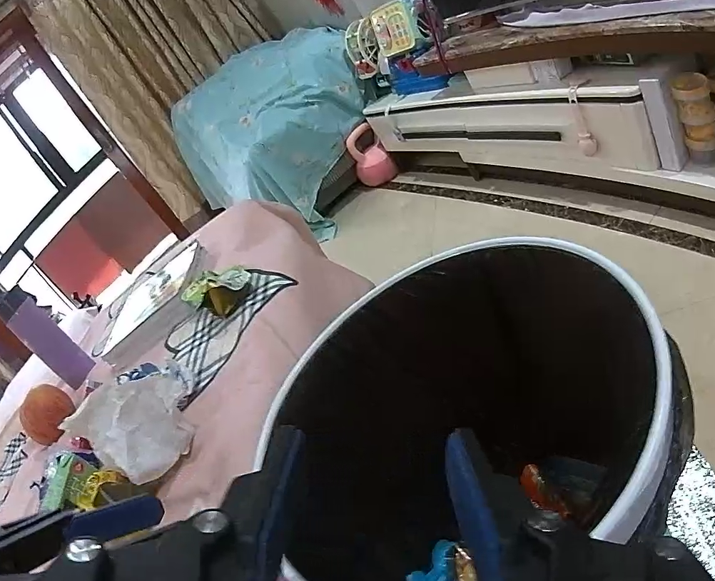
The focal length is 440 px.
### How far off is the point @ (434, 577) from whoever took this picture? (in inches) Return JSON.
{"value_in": 7.9}

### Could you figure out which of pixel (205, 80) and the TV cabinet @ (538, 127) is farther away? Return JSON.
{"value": "pixel (205, 80)"}

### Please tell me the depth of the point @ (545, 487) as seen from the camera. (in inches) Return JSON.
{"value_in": 10.2}

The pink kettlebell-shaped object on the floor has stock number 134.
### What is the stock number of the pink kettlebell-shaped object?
134

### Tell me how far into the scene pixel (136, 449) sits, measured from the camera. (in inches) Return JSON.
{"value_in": 10.7}

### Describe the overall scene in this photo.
A gripper is over a round bin with a dark liner and a pale rim, with a few bits of colourful rubbish inside. To the left is a surface covered with a pink cloth, holding a round orange fruit, crumpled wrappers and other items. Behind are a long white cabinet, a pink kettlebell-shaped object, something draped in a light blue cloth, and patterned curtains by a window.

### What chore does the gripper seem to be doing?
Throwing rubbish into a bin

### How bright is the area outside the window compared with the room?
Much brighter, nearly washed out

